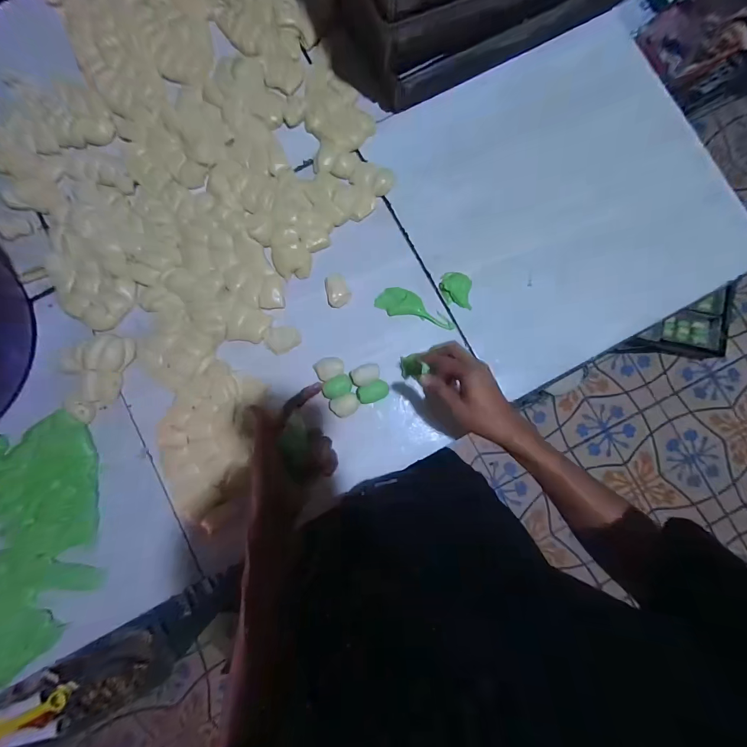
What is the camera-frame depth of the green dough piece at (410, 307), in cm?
50.5
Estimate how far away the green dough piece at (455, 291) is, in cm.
50.6
